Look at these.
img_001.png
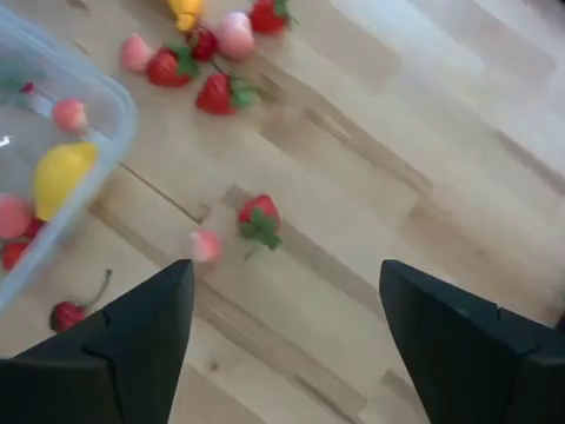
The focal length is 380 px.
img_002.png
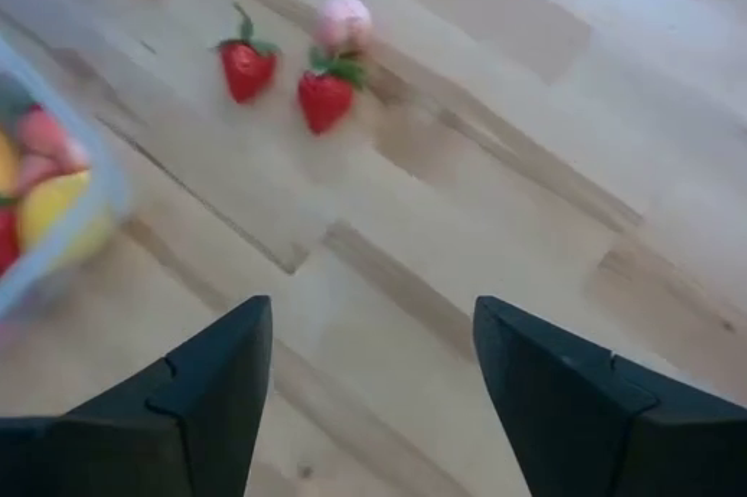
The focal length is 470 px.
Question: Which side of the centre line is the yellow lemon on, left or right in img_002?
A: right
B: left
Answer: B

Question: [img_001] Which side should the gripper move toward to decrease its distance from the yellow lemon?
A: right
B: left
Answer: B

